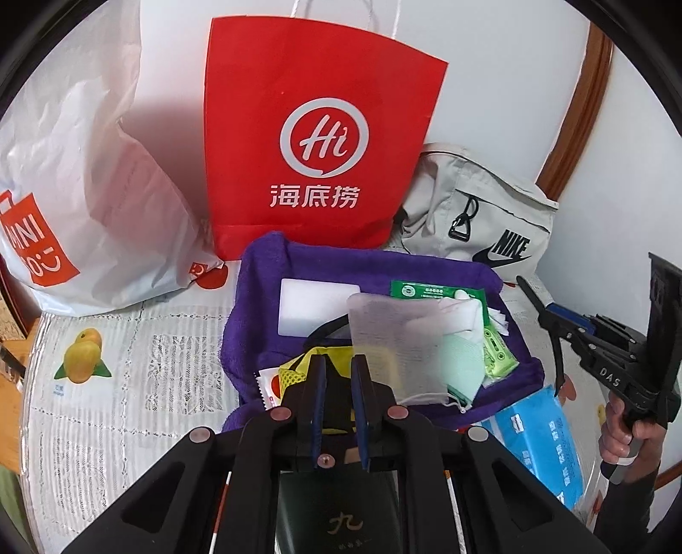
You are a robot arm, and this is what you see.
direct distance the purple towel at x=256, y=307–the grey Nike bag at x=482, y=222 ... 12.2 inches
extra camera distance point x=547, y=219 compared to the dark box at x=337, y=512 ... 9.6 inches
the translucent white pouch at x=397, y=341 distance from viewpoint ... 8.8 inches
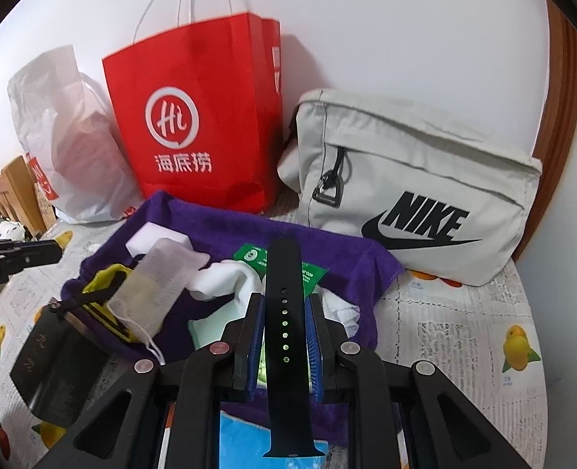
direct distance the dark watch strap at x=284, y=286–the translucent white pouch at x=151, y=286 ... 6.3 inches
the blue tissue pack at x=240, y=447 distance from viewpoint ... 4.1 inches
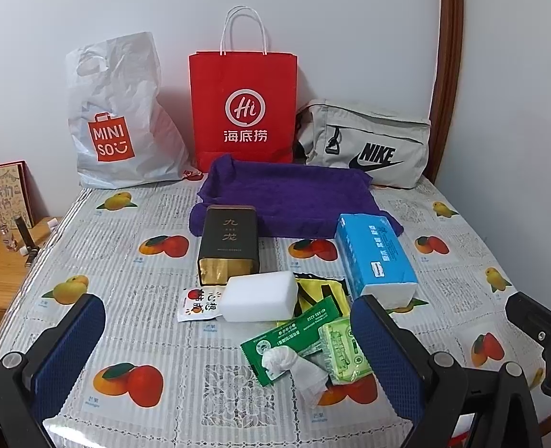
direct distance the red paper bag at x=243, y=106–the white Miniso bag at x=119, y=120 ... 10.2 inches
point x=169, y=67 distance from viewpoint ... 23.6 inches
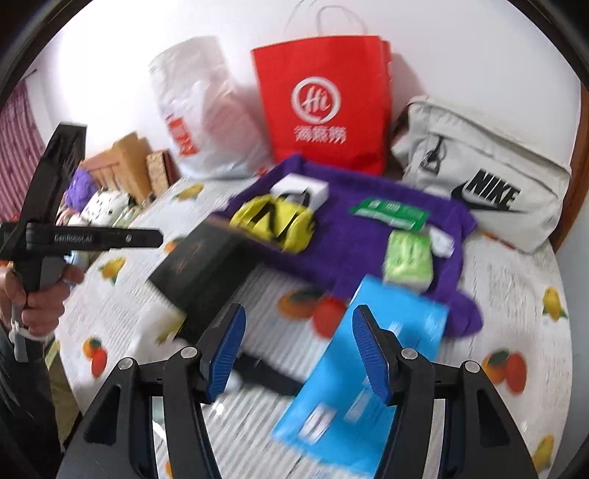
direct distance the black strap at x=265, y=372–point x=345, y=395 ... 3.8 inches
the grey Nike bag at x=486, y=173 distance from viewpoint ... 9.2 inches
